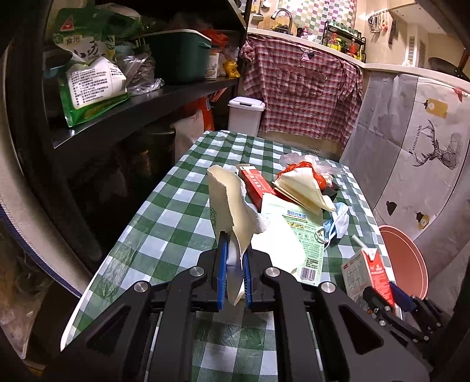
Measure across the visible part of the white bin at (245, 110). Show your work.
True span ≈ 17.3 cm
Opposite edges: (229, 112), (260, 119)
Apparent span = √((260 - 229)² + (119 - 112)²) = 32 px
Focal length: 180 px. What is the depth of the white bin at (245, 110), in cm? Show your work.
Distance = focal length × true span / apparent span = 180 × 17.3 / 32 = 97.3 cm
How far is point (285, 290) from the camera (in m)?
0.064
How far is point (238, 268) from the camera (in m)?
0.099
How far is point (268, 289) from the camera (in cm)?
7.0
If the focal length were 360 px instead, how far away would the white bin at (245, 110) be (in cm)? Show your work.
Distance = focal length × true span / apparent span = 360 × 17.3 / 32 = 194.6 cm
